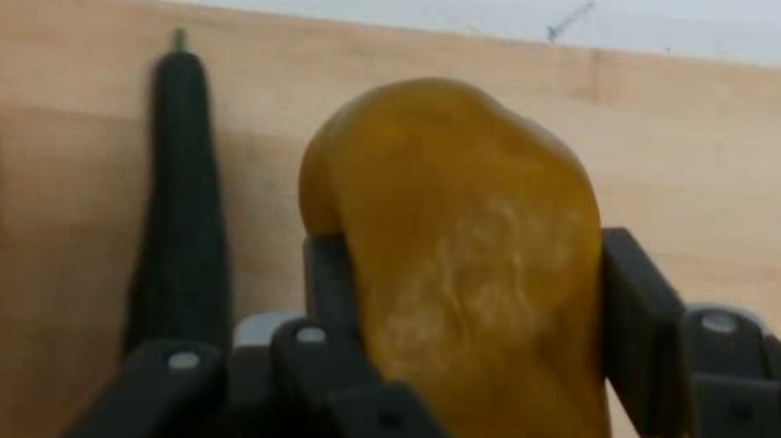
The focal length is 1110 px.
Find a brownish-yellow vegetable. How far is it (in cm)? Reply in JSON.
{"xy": [466, 211], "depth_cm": 17.5}
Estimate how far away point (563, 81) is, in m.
0.391
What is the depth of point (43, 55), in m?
0.397
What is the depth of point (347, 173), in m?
0.190
